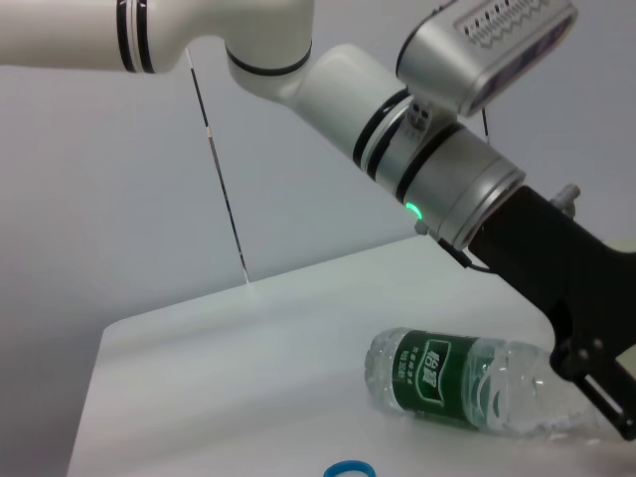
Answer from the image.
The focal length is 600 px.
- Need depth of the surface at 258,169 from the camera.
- In camera coordinates, the surface at 258,169 has a depth of 85.1 centimeters.
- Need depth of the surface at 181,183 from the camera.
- In camera coordinates, the surface at 181,183 has a depth of 83.0 centimeters.
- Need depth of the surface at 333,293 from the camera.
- In camera coordinates, the surface at 333,293 has a depth of 74.4 centimeters.
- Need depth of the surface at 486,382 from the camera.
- In camera coordinates, the surface at 486,382 has a depth of 39.0 centimeters.
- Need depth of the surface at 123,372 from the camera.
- In camera coordinates, the surface at 123,372 has a depth of 64.5 centimeters.
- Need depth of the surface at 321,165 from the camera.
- In camera coordinates, the surface at 321,165 has a depth of 87.2 centimeters.
